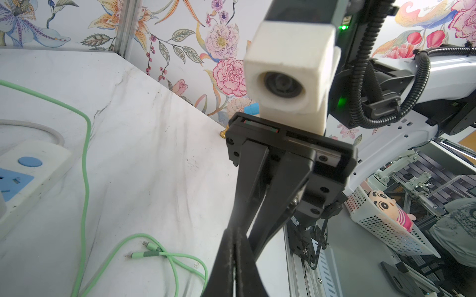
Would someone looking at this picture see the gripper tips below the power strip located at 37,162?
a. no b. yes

b

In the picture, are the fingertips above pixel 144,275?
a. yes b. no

a

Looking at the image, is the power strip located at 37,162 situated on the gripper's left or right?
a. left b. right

a

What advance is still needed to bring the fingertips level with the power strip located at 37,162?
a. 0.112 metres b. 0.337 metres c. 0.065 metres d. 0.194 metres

a

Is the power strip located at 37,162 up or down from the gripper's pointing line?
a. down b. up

a

